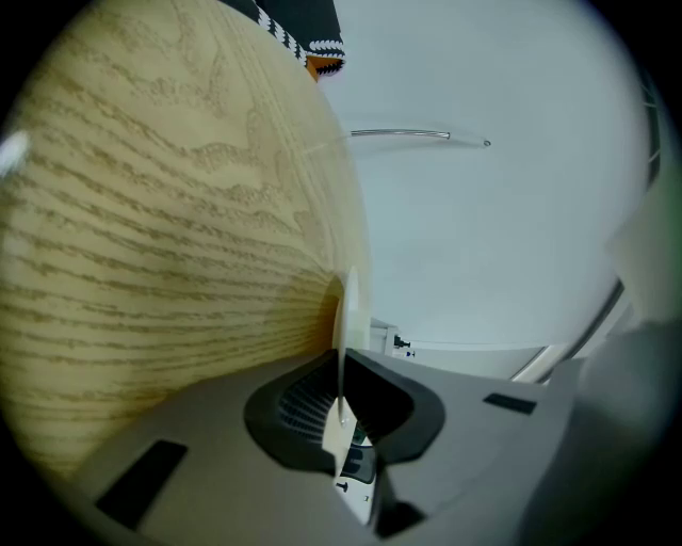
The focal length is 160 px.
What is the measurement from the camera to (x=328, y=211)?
0.134m

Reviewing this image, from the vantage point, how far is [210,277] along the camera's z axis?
0.040 meters

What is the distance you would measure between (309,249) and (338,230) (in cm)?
6.7

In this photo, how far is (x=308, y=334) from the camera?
0.104 meters

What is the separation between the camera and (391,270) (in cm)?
76.3

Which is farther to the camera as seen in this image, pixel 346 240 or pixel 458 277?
pixel 458 277

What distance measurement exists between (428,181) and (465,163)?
0.154m

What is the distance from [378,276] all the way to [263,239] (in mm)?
776

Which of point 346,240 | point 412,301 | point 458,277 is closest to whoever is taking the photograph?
point 346,240

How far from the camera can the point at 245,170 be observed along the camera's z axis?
4.9cm

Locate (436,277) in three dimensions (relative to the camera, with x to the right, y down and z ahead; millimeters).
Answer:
(462, 21, 708)

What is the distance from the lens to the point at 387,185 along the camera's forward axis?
559 mm

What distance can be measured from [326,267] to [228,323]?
92 millimetres

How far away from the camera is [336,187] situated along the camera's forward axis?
6.00 inches

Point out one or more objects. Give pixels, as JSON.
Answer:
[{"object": "plate", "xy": [347, 315]}]

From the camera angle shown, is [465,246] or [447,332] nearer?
[465,246]

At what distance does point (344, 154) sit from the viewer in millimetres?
182

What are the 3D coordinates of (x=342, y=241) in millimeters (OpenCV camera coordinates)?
(2, -35, 175)
